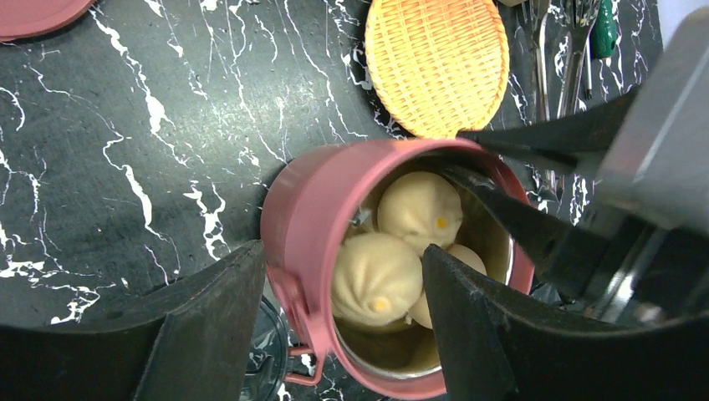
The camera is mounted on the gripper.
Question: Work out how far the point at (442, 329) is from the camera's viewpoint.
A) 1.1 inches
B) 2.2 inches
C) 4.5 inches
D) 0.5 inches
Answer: C

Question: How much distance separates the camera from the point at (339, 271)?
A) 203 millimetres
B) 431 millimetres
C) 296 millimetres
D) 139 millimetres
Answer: A

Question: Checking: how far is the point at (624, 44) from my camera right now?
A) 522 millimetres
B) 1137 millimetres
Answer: A

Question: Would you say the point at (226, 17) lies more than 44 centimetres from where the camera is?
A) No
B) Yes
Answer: A

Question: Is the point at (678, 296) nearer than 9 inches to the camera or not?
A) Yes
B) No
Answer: A

